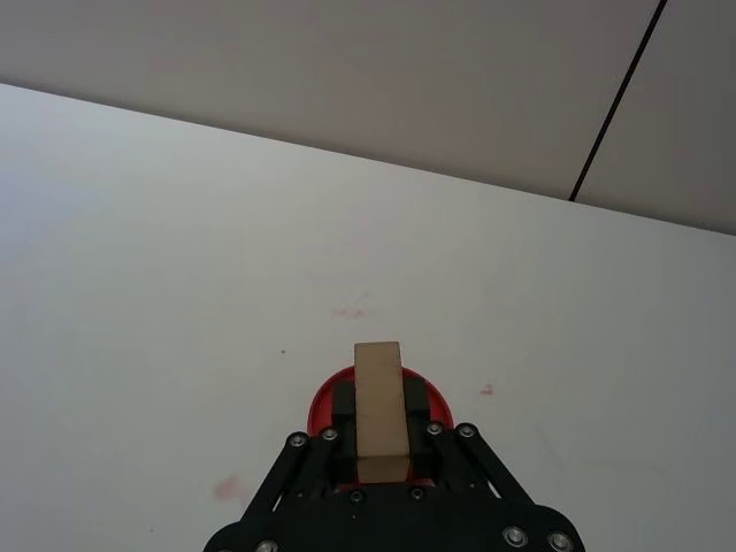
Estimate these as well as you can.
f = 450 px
### which is deeper the surface at column 128, row 225 or the stamp seen at column 377, row 366
Answer in a sentence.
The surface at column 128, row 225 is farther.

### which is deeper the surface at column 386, row 375 or the surface at column 477, row 336
Answer in a sentence.
The surface at column 477, row 336 is farther.

### which is deeper the surface at column 62, row 201 or the surface at column 28, row 467
Answer in a sentence.
The surface at column 62, row 201 is farther.

### which is deeper the surface at column 155, row 293 or the surface at column 132, row 492
Answer in a sentence.
The surface at column 155, row 293 is farther.

### dist the surface at column 28, row 467 to the surface at column 477, row 336? Tell me briefly.
About 22.0cm.

### The surface at column 62, row 201 and the stamp seen at column 377, row 366: distance? Answer in a sentence.
I get 27.5cm.

